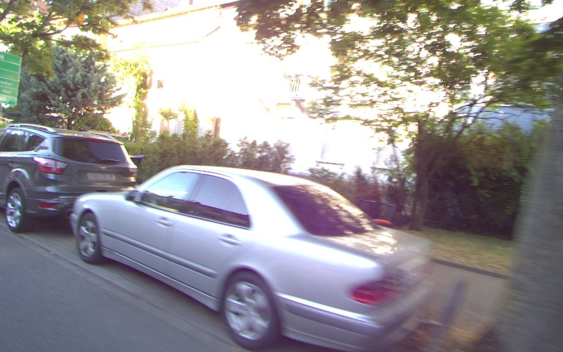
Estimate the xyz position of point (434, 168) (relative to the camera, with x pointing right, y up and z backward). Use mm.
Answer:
(4275, 209, -10114)

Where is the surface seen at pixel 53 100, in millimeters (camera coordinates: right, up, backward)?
(-9778, 3132, -15879)

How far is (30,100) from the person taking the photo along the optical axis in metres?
15.6

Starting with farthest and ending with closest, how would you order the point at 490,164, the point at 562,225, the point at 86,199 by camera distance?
the point at 490,164 > the point at 86,199 > the point at 562,225

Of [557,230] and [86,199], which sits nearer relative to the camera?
[557,230]

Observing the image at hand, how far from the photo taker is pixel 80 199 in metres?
5.20

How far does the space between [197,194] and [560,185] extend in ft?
10.2

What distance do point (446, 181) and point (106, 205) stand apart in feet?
32.1

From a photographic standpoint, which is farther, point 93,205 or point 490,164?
point 490,164

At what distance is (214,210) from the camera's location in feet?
12.2

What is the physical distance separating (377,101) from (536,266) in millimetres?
7279

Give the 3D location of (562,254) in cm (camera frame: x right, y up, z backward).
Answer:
(197, -53, -253)

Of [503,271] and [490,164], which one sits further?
[490,164]

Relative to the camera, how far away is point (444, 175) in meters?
10.8

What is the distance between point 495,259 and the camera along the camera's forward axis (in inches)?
300

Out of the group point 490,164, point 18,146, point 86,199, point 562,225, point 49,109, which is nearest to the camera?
point 562,225

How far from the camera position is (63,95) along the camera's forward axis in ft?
52.2

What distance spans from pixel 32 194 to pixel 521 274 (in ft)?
27.5

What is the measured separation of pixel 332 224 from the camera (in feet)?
10.4

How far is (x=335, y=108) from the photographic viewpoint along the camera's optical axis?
9.75m

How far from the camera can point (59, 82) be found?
15706 millimetres

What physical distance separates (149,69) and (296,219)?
82.1 ft

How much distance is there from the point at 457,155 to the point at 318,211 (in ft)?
24.6
